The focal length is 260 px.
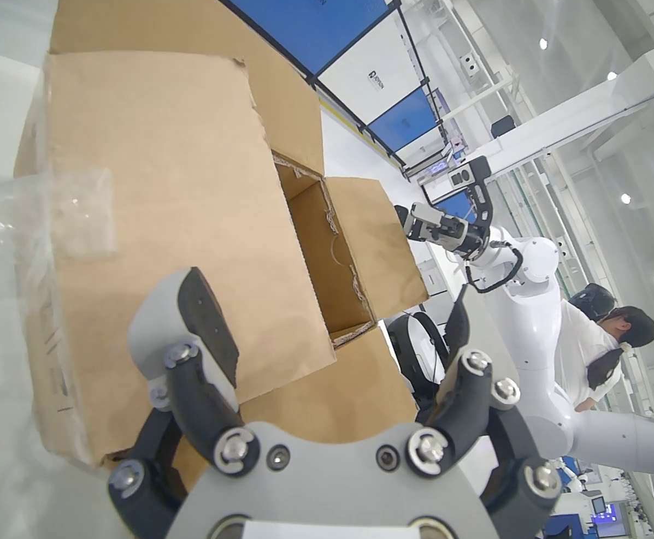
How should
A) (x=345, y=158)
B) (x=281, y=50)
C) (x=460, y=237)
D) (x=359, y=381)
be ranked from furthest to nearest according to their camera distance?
(x=345, y=158) → (x=281, y=50) → (x=460, y=237) → (x=359, y=381)

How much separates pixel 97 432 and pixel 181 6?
307mm

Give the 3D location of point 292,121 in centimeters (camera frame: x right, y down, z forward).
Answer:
(-4.4, -18.9, 33.3)

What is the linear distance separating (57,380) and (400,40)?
3655mm

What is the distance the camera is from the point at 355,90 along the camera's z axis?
10.488 feet

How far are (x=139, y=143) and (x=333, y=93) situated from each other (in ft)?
11.78

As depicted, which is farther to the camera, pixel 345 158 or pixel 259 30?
pixel 345 158

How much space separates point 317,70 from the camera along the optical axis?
8.959 feet

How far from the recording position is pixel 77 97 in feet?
0.47

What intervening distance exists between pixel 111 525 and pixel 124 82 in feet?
1.13

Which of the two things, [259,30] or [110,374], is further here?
[259,30]

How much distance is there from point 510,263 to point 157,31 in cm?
50.8

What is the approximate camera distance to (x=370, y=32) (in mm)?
2467

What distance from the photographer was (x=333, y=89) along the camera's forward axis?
306.5 cm

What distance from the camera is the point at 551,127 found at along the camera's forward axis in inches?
222.83

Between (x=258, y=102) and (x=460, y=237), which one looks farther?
(x=460, y=237)

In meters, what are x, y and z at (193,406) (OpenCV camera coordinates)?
(-0.033, 0.034, 0.062)

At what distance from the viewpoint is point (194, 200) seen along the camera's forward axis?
0.17m

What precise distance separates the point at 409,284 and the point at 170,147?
14.04 inches

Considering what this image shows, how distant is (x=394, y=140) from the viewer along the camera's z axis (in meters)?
4.72

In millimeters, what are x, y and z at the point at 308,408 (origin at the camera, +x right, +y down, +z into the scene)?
(-14, 108, 198)

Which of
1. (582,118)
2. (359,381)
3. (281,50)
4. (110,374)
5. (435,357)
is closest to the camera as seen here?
(110,374)

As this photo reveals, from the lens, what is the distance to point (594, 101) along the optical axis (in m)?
5.12
